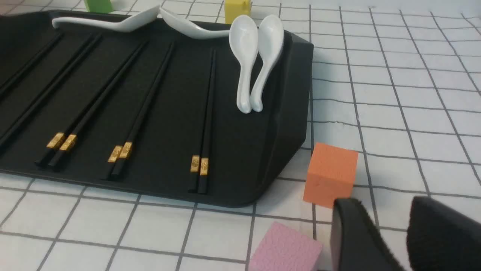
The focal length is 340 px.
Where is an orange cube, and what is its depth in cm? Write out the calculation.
Pixel: (330, 173)
Edges: (323, 206), (337, 147)
Size in the image = √((337 − 323)² + (206 − 147)²) = 61 px
Physical size ≈ 5.2 cm
Distance from the camera = focal length × physical size ÷ size in the image = 340 × 5.2 ÷ 61 = 29.0 cm
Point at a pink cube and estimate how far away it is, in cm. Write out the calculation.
Pixel: (285, 248)
Edges: (257, 246), (322, 246)
Size in the image = 322 − 257 = 65 px
Physical size ≈ 4.4 cm
Distance from the camera = focal length × physical size ÷ size in the image = 340 × 4.4 ÷ 65 = 23.0 cm
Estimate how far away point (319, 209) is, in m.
0.287
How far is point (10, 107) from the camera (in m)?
0.401
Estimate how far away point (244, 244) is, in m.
0.265
